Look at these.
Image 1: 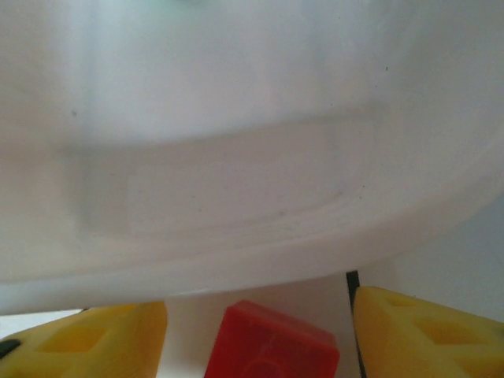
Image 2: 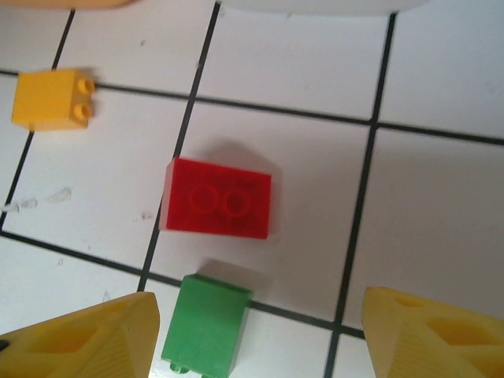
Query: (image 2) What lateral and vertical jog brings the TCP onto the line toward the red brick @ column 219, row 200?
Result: 17 millimeters to the left, 5 millimeters up
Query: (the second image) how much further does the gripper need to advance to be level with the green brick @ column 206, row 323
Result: ~30 millimeters
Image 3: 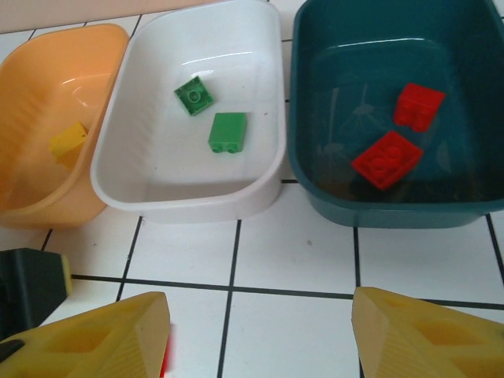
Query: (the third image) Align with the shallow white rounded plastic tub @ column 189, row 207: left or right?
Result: Left
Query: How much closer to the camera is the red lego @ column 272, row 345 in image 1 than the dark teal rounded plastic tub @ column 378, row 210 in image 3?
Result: 111 millimeters
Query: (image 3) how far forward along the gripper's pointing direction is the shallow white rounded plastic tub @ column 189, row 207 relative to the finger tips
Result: ~127 millimeters
